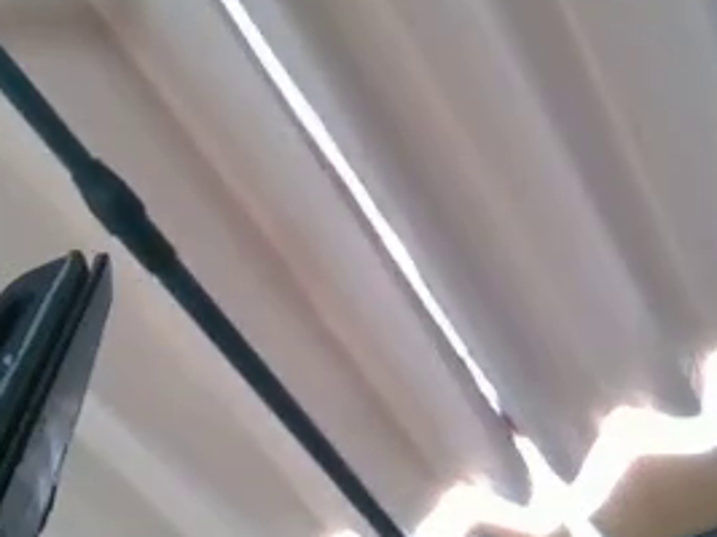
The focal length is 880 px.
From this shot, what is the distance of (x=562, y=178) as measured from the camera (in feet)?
2.966

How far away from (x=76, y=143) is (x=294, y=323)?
450 mm

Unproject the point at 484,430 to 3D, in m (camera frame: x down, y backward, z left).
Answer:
(0.206, -1.101, -0.161)

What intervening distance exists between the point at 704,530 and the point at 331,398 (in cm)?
47.8

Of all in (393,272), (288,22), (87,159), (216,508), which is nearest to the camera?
(87,159)

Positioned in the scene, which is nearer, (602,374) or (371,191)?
(371,191)

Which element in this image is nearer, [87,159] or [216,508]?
[87,159]

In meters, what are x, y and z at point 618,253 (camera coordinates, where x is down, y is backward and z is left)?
(-0.016, -0.963, -0.287)

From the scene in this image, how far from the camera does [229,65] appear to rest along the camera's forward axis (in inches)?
31.48

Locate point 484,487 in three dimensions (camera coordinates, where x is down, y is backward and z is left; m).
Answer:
(0.300, -1.187, -0.175)

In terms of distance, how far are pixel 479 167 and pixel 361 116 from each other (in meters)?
0.144

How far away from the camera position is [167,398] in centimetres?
104.0

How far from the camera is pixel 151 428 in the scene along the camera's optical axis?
1047 mm

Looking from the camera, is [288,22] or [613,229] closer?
[288,22]

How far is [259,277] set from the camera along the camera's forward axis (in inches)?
37.44

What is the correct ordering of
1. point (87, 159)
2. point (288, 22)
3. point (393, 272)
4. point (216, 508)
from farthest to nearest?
point (216, 508), point (393, 272), point (288, 22), point (87, 159)

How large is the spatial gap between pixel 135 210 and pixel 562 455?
0.752 metres

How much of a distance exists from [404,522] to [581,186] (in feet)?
1.801

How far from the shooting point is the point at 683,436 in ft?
3.718

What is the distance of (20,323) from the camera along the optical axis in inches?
5.20

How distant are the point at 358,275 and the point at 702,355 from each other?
1.530ft

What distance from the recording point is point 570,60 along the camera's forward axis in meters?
0.841

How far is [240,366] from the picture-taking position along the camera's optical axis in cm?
69.3
